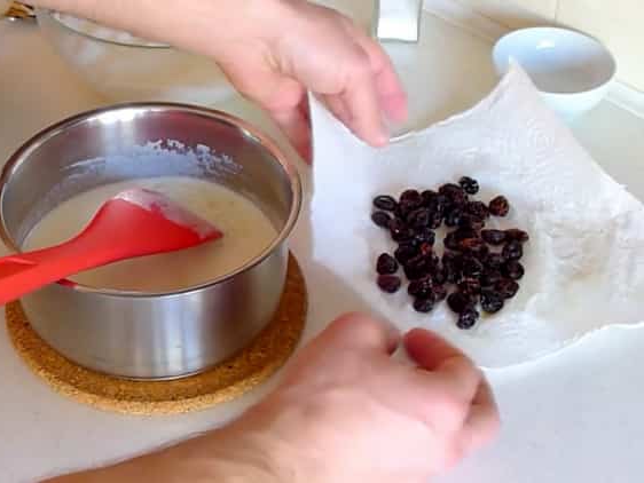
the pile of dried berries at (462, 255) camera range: 105.0 cm
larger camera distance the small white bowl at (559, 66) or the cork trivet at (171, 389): the small white bowl
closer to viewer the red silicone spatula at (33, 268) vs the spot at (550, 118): the red silicone spatula at (33, 268)
